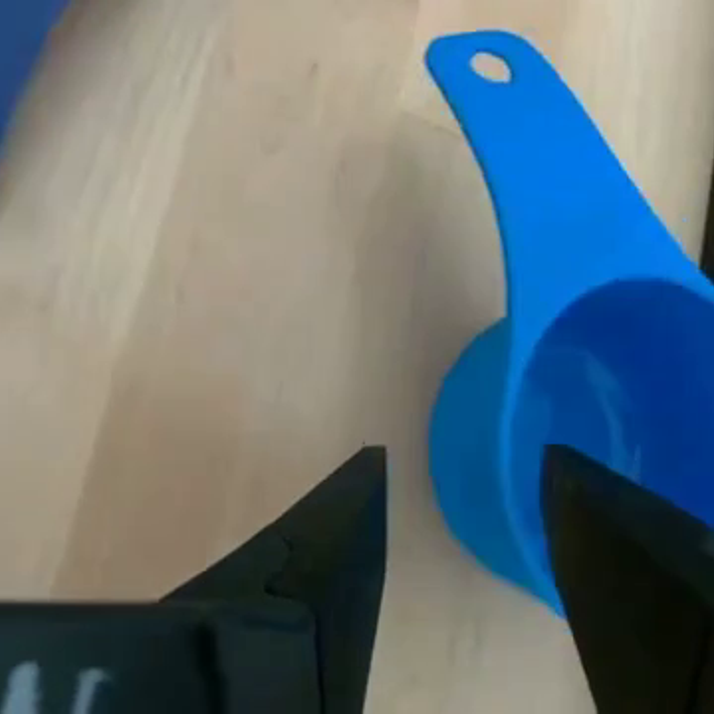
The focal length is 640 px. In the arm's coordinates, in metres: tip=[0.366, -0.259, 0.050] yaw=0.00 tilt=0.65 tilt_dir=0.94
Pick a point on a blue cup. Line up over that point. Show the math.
Blue cup: at (615, 429)
Going straight down, the gripper lands at: (364, 465)
Offset right in the picture ≈ 0.066 m
Offset up in the picture ≈ 0.010 m
Picture right, in the arm's axes = (cos(yaw), sin(yaw)) = (cos(0.00), sin(0.00)) = (1.000, 0.000)
Picture up, in the arm's axes = (-sin(yaw), cos(yaw)) = (0.000, 1.000)
Move = offset right × picture right + offset up × picture up = 0.066 × (1.000, 0.000) + 0.010 × (0.000, 1.000) = (0.066, 0.010) m
Goal = tip + move = (0.366, -0.259) + (0.066, 0.010) = (0.432, -0.249) m
Distance to move = √(0.066² + 0.010²) = 0.067 m
Lined up before the move (within 0.02 m)? 0.067 ≥ 0.02, so no
